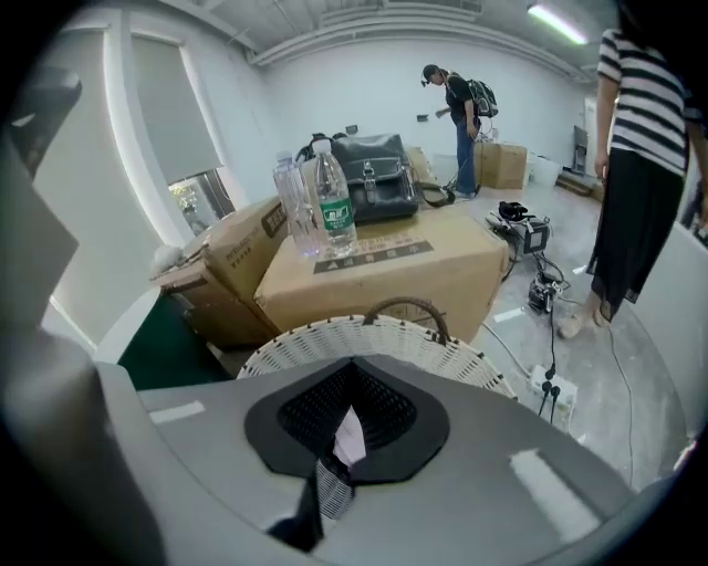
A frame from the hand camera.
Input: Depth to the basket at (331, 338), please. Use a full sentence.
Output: The photo places the basket at (331, 338) at a depth of 30.5 cm.
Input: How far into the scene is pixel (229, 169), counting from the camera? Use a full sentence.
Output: Pixel (229, 169) sits 119.0 cm from the camera.
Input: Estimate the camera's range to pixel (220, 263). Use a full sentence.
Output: Pixel (220, 263) lies at roughly 42.2 cm from the camera.
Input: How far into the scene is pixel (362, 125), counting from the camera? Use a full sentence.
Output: Pixel (362, 125) lies at roughly 200.4 cm from the camera.
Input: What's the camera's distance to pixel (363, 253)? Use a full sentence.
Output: The camera is separated from pixel (363, 253) by 35.3 cm.
